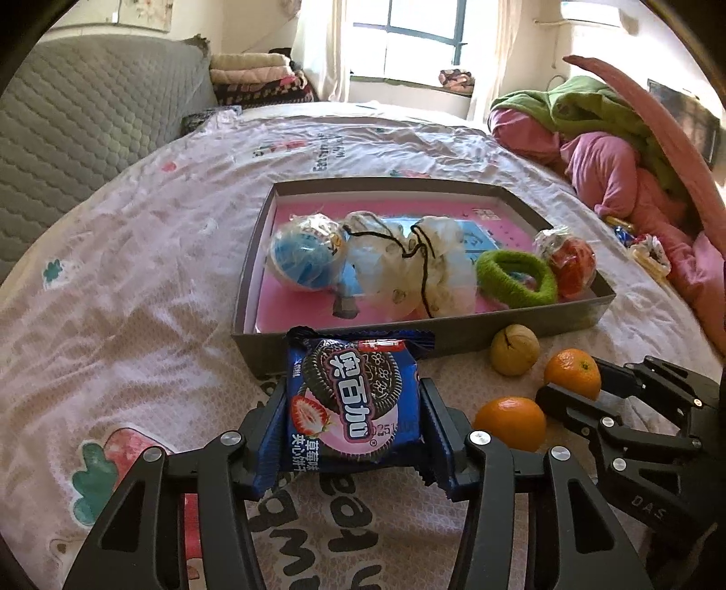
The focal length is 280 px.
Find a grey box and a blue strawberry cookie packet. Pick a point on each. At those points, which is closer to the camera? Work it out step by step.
Grey box: at (467, 332), depth: about 15.6 cm
Blue strawberry cookie packet: at (354, 410), depth: about 9.9 cm
Comparison: 9.9 < 15.6
Closer: blue strawberry cookie packet
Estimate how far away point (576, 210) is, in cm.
38.1
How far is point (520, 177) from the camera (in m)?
0.478
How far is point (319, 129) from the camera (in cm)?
59.1
